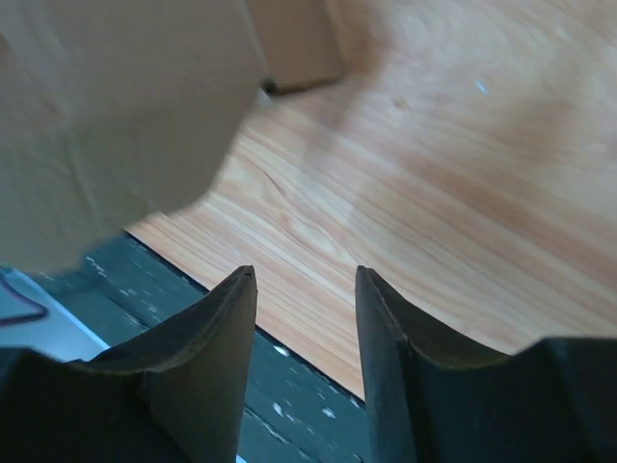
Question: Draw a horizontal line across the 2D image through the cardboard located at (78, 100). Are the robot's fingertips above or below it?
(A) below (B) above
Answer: (A) below

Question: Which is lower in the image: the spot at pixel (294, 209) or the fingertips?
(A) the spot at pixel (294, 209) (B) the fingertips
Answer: (B) the fingertips

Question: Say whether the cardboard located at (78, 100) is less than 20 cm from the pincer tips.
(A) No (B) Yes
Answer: (B) Yes

